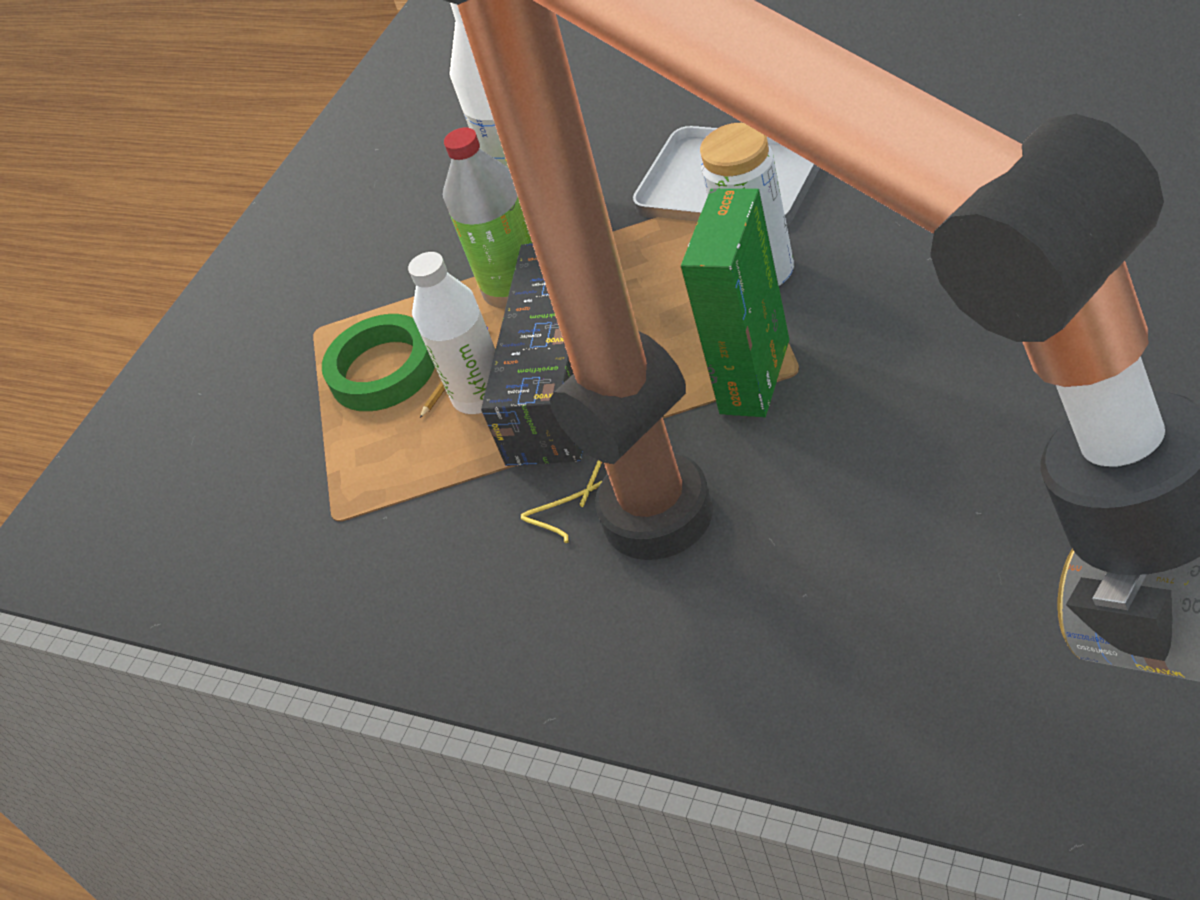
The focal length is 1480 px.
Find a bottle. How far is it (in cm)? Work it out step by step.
Location: (452, 331)
Endpoints: (425, 344), (483, 319)
Size in the image = √((483 − 425)² + (344 − 319)²) = 63 px
True size ≈ 5.5 cm
Distance from the camera = focal length × true size / size in the image = 1480 × 5.5 / 63 = 129.2 cm
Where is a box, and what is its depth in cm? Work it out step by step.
Location: (736, 301)
Endpoints: (712, 188), (757, 416)
Size in the image = √((757 − 712)² + (416 − 188)²) = 232 px
True size ≈ 19.6 cm
Distance from the camera = focal length × true size / size in the image = 1480 × 19.6 / 232 = 125.0 cm
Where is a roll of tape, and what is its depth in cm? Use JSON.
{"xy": [388, 385], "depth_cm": 135.8}
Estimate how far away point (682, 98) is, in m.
1.594
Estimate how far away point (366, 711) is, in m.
0.936
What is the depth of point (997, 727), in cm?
101.5
